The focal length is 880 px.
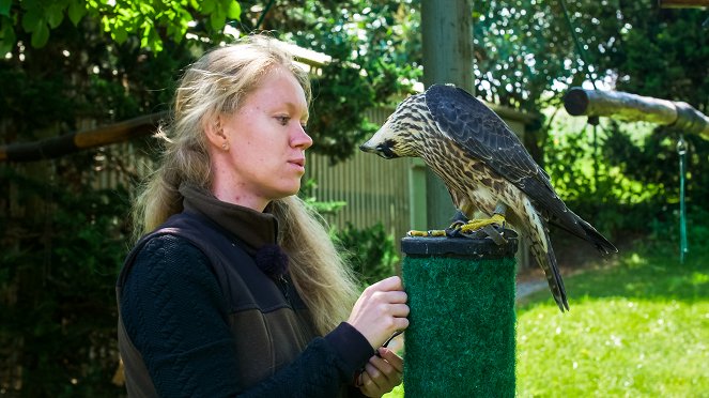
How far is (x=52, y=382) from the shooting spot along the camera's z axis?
4688 millimetres

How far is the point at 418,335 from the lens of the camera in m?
1.83

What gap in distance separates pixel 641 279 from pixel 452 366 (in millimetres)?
8548

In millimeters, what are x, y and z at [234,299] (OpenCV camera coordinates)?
(-235, 196, 1723)

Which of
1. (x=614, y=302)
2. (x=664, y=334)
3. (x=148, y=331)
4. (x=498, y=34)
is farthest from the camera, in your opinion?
(x=498, y=34)

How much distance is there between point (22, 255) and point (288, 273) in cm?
313

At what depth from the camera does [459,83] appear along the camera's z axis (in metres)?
2.83

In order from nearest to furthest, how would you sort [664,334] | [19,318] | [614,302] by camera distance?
[19,318] < [664,334] < [614,302]

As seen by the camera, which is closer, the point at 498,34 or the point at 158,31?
the point at 158,31

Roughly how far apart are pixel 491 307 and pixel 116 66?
159 inches

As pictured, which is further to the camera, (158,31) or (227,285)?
(158,31)

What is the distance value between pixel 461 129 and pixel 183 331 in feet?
3.34

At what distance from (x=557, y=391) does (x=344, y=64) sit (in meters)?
2.58

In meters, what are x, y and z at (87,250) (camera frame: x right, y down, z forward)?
(-1.42, 0.28, 4.68)

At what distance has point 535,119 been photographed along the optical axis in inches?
520

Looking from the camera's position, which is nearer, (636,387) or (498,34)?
(636,387)

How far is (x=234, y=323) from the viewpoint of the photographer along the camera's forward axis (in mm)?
1712

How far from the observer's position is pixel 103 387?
486cm

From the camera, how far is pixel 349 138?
20.0 ft

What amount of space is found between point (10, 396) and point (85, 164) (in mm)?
1389

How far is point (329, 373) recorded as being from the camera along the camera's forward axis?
1653 mm

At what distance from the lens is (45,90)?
4793mm

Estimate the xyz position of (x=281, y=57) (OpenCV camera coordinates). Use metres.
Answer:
(-0.16, -0.32, 1.98)
